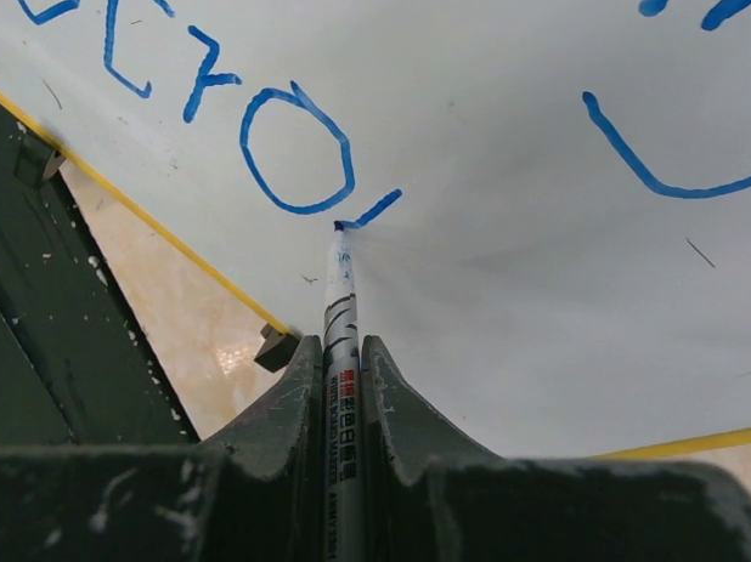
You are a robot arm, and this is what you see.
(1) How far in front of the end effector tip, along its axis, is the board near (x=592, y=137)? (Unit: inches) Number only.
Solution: 1
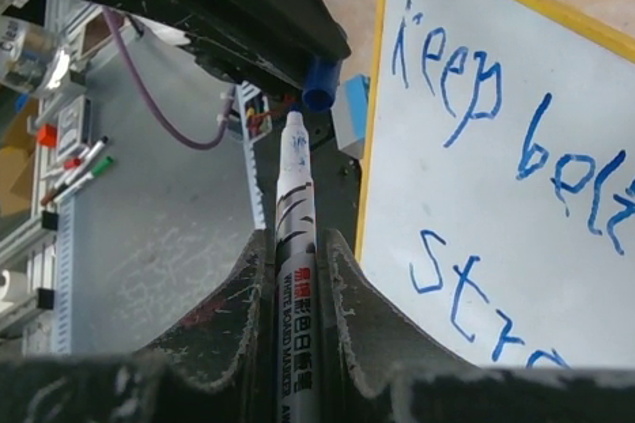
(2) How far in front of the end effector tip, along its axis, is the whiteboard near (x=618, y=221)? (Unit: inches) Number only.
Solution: 2
